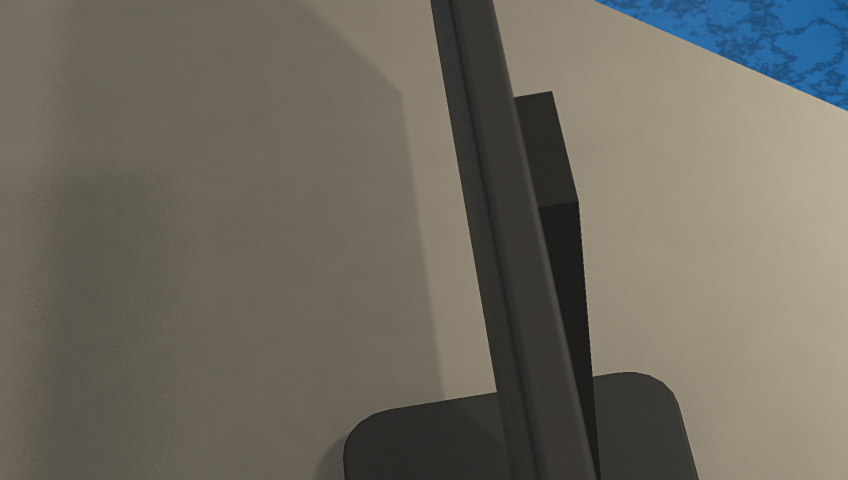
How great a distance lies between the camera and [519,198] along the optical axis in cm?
27.8

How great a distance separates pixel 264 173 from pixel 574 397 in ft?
2.370

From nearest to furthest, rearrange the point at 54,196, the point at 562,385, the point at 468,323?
the point at 562,385, the point at 468,323, the point at 54,196

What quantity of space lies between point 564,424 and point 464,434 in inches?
21.88

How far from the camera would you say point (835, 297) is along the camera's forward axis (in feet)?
2.748

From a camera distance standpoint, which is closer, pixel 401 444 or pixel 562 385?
pixel 562 385

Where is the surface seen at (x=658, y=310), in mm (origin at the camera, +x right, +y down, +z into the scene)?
(125, 38, 847)

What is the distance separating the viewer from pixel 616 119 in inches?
37.42

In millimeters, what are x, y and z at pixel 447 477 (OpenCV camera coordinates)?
(12, 116, 779)

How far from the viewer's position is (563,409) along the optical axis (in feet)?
0.807

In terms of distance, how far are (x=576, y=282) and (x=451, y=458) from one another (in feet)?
0.845

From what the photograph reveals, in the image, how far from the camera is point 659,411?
790 mm

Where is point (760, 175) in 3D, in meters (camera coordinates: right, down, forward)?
(0.191, -0.037, 0.904)

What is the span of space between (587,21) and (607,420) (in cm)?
32.1

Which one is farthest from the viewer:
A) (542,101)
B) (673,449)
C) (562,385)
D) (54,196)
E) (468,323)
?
(54,196)

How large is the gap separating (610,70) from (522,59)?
2.23 inches

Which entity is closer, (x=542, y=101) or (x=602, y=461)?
(x=542, y=101)

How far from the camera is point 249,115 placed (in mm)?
995

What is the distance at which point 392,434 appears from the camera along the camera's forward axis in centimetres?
80.1

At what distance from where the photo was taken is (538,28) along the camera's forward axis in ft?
3.335

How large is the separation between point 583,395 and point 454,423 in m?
0.212

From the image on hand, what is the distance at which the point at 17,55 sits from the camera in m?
1.065
